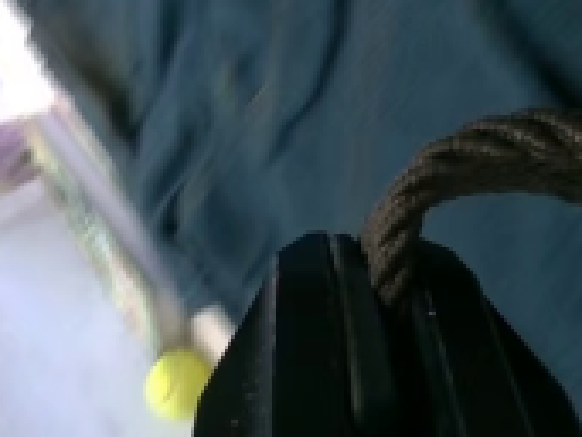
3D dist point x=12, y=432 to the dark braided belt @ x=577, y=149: 0.57 m
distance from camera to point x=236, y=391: 0.06 m
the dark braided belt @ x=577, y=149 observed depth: 0.07 m
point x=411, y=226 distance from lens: 0.08 m
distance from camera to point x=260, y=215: 0.33 m
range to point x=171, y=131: 0.35 m
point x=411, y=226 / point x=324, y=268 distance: 0.01 m
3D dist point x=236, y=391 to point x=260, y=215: 0.26 m
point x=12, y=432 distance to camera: 0.54 m
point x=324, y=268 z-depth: 0.08 m
